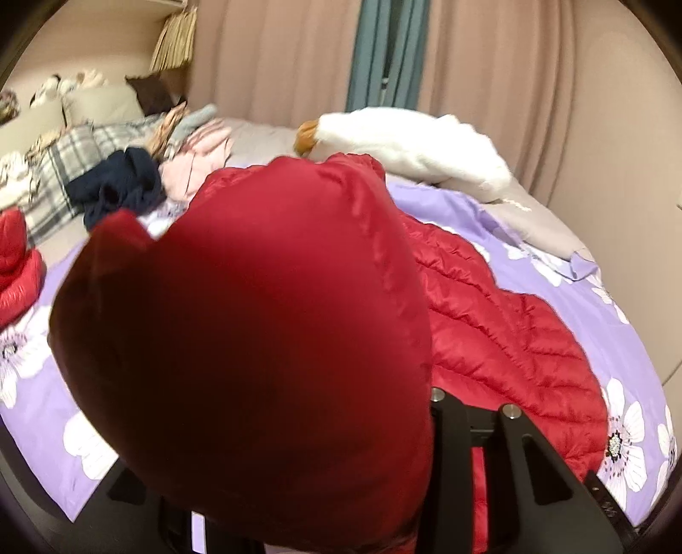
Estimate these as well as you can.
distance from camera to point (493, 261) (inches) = 17.8
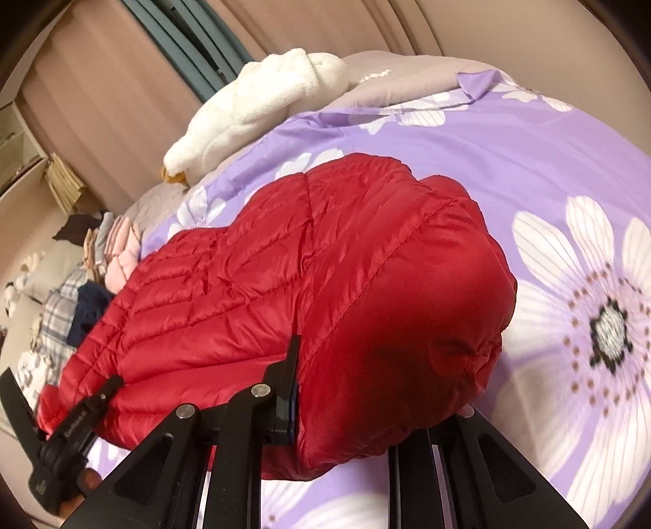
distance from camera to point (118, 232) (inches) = 22.3
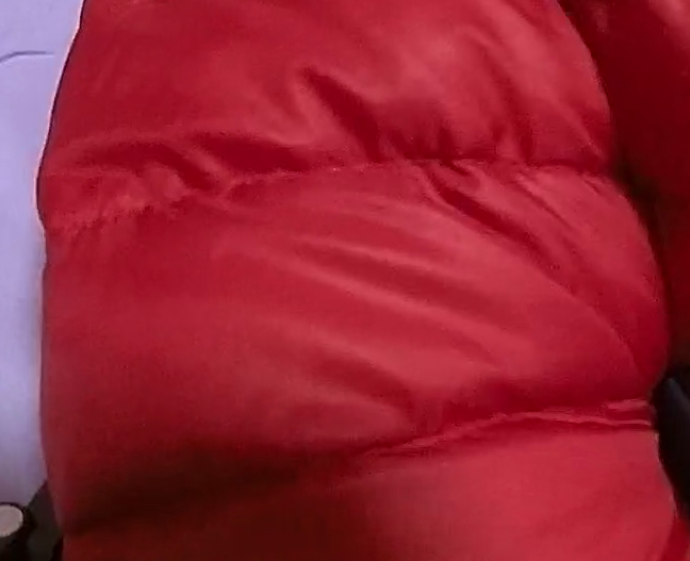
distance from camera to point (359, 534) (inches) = 2.3
